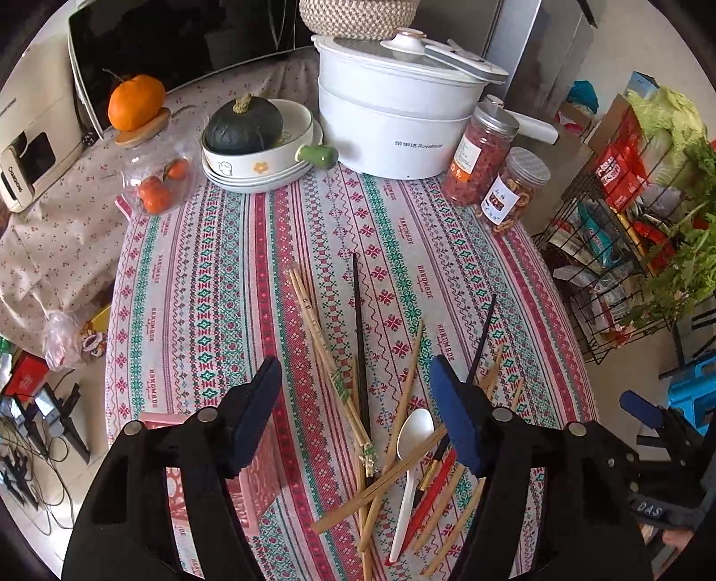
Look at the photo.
farther from camera (the patterned tablecloth at (215, 286) vs the point at (451, 163)) = point at (451, 163)
farther from camera (the white spoon at (414, 436) vs the white pot at (394, 130)) = white pot
farther from camera (the dark squash at (244, 128) vs the point at (237, 204)) = point at (237, 204)
farther from camera (the point at (236, 295) vs the point at (283, 425)) = point at (236, 295)
camera range to the point at (539, 183) (inches) = 9.7
the point at (500, 78) depth value (inches) = 8.0
